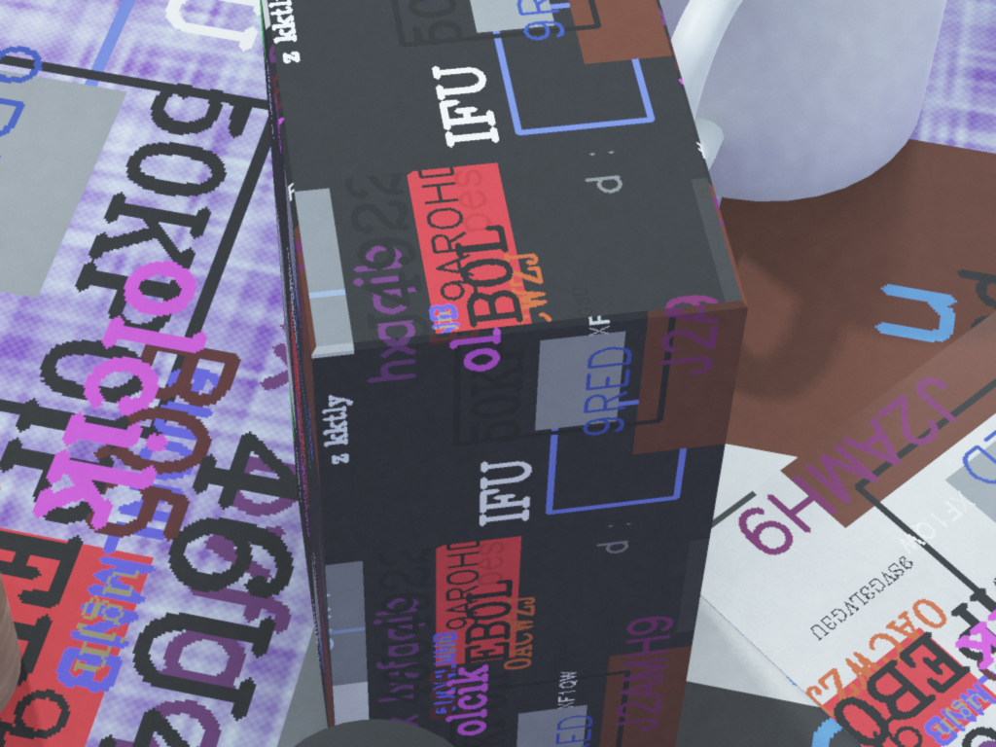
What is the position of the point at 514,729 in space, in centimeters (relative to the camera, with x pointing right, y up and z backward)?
(0.3, -6.6, -44.2)

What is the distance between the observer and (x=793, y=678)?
0.492 metres

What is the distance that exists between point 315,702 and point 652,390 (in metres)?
0.150

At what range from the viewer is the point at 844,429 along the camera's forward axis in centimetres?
53.2

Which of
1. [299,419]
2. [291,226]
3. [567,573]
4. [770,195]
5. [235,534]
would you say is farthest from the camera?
[770,195]

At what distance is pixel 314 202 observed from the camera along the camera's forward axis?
0.363 m

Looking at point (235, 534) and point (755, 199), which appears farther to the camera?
point (755, 199)

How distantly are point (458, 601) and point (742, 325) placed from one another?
7.9 centimetres

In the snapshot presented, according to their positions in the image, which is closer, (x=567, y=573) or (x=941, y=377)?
(x=567, y=573)

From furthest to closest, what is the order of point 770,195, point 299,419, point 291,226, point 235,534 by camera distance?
point 770,195 > point 235,534 > point 299,419 > point 291,226

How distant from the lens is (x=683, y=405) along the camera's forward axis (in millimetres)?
370

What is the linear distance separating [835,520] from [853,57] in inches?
4.20

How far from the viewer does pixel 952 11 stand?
2.024 feet

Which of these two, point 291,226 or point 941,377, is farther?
point 941,377

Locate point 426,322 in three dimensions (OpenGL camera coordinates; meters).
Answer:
(-0.010, 0.007, -0.349)

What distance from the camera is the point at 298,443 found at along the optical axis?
1.532 feet

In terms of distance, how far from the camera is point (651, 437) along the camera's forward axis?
0.375 metres

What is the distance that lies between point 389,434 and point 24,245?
0.222 m

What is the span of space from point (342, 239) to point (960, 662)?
0.199 meters

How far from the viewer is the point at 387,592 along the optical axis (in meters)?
0.399

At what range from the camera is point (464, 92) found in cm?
37.8

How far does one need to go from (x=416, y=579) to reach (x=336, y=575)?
0.014 meters

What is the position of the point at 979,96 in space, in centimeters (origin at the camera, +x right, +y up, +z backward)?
(12.1, 7.0, -59.8)
